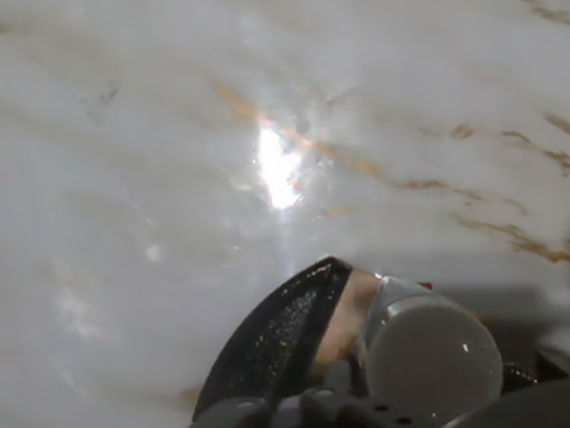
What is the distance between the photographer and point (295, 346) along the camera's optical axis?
0.326 m

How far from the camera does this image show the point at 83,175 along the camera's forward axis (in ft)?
1.153

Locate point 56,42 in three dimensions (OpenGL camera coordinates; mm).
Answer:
(-116, 87, -354)

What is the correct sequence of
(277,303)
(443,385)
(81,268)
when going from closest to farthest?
1. (443,385)
2. (277,303)
3. (81,268)

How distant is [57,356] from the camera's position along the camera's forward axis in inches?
13.75

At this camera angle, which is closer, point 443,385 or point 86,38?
point 443,385

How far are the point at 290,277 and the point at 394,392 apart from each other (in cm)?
12.3

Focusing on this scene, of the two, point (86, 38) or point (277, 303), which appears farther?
point (86, 38)

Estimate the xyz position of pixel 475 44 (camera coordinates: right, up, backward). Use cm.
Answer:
(9.8, 8.8, -34.5)

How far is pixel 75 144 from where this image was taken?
352 millimetres

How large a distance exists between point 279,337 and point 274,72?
0.440ft

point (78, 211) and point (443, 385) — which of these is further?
point (78, 211)

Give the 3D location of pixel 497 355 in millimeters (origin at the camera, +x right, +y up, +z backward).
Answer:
(74, -49, -231)

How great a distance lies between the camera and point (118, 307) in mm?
349

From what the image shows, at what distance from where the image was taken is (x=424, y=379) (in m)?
0.232

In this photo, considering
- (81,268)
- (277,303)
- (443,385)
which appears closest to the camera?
(443,385)

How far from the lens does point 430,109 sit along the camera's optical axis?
1.131 feet

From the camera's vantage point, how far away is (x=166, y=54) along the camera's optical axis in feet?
1.152

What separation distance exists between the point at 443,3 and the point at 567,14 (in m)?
0.065

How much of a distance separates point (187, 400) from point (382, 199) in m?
0.142

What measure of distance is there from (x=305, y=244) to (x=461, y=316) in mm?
125

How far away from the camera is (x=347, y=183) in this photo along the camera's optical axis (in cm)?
34.5

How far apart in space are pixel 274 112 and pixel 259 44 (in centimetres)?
3.6
